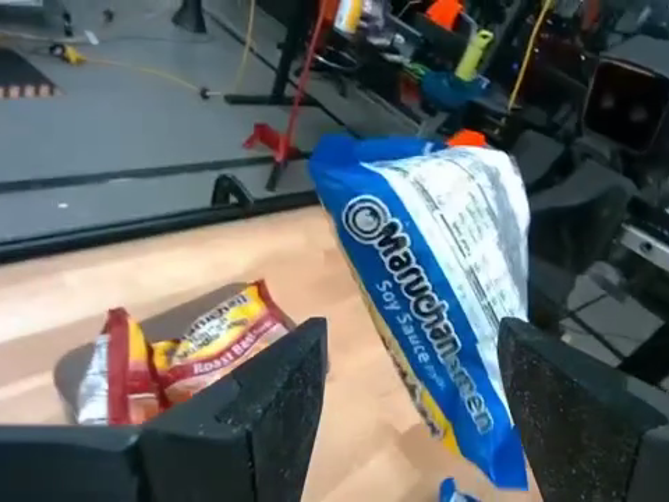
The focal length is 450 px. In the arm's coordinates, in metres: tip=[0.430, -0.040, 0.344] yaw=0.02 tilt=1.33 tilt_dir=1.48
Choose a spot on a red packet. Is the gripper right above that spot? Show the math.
Red packet: pixel (184, 349)
Where the gripper would land: below the picture
Gap right in the picture ≈ -0.065 m
Gap up in the picture ≈ 0.192 m
Picture right, in the arm's axes = (cos(yaw), sin(yaw)) = (cos(0.02), sin(0.02)) = (1.000, 0.020)
Picture up, in the arm's axes = (-sin(yaw), cos(yaw)) = (-0.020, 1.000)
Move = gap right · picture right + gap up · picture up = -0.065 · (1.000, 0.020) + 0.192 · (-0.020, 1.000) = (-0.069, 0.191) m
Goal = tip + move = (0.430, -0.040) + (-0.069, 0.191) = (0.361, 0.151) m
Length of the move = √((-0.069)² + 0.191²) = 0.203 m
Lined up (within 0.02 m)? 0.203 ≥ 0.02, so no
